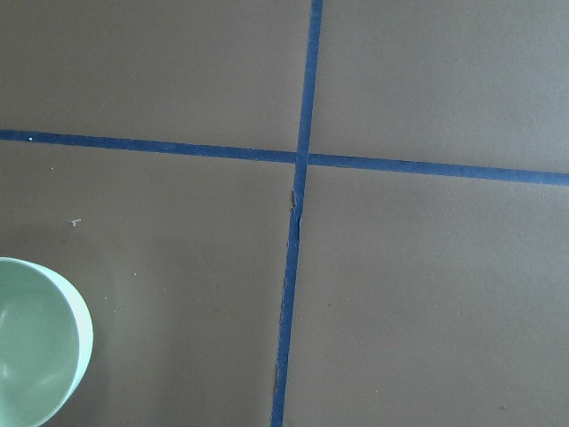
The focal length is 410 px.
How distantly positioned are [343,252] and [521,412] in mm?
197

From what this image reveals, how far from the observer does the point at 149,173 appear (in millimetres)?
373

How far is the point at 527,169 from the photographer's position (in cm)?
35.1

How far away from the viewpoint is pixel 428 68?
0.36 meters

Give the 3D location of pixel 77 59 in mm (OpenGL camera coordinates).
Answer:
(-194, 143, -383)

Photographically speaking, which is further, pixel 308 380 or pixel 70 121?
pixel 70 121

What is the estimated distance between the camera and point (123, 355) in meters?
0.36

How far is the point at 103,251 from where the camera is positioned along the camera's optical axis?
37.2 cm

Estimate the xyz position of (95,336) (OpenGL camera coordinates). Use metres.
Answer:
(-0.171, -0.112, -0.370)

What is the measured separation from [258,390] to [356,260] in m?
0.14

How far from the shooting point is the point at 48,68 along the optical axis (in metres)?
0.39

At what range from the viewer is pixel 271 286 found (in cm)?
35.9

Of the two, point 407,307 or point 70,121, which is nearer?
point 407,307

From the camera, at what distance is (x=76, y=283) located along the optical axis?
1.223ft

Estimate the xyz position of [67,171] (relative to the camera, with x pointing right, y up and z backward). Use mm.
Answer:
(-201, 38, -378)

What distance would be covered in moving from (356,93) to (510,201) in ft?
0.53

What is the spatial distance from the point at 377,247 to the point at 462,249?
0.236ft

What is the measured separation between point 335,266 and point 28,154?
0.986ft

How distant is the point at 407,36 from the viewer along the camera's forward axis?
1.192 ft

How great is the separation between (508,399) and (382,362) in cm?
10.7

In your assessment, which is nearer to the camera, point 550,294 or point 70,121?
point 550,294
